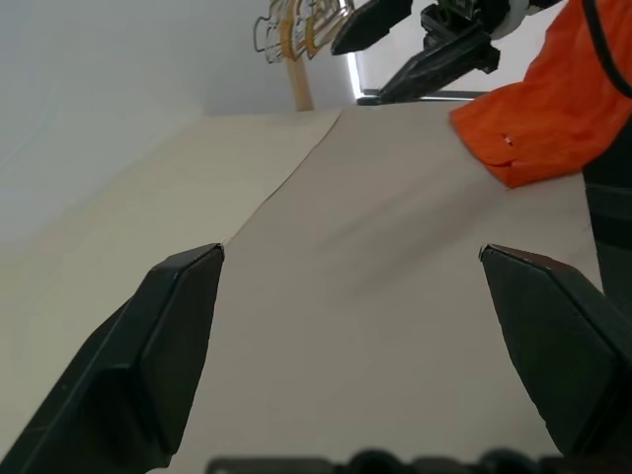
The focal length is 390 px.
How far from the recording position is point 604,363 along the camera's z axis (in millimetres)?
61

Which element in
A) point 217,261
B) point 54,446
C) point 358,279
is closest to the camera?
point 54,446

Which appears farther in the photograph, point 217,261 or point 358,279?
point 358,279

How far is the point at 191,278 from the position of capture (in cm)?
7.7

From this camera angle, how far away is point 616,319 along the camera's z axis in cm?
6.3

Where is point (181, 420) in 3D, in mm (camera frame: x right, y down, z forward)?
(-25, 35, 73)

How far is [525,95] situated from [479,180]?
0.210 m

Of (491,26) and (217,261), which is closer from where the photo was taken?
(217,261)

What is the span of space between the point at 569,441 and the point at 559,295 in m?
0.026

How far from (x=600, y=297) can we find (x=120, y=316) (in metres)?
0.084

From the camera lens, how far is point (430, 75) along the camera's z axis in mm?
224

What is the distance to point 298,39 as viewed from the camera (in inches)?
29.09

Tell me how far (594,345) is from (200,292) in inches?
2.87

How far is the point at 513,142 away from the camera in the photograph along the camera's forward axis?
1.653 feet

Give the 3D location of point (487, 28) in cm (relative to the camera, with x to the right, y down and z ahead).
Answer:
(10.1, -12.3, 22.9)

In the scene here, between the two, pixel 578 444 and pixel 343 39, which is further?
pixel 343 39

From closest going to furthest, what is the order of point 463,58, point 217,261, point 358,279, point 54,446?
point 54,446, point 217,261, point 463,58, point 358,279

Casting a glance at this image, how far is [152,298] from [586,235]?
40.3 centimetres

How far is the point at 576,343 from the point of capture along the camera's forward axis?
0.067m

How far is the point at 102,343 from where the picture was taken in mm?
63

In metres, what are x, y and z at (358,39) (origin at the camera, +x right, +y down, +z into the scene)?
(0.027, -0.123, 0.244)

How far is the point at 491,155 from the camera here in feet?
1.632
